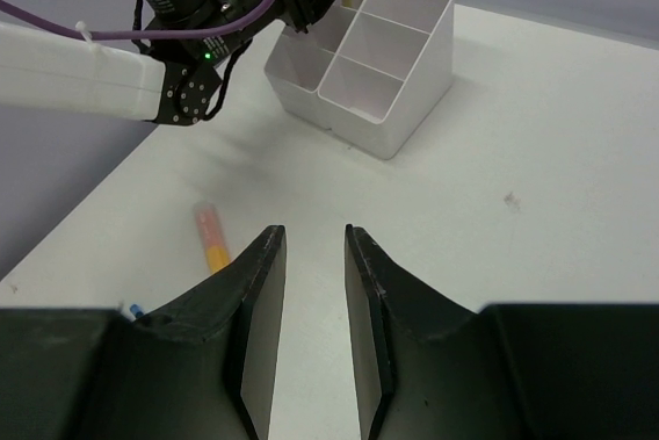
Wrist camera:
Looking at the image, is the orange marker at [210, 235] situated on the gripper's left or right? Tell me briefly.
Left.
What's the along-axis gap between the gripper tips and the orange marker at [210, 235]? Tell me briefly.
211 mm more.
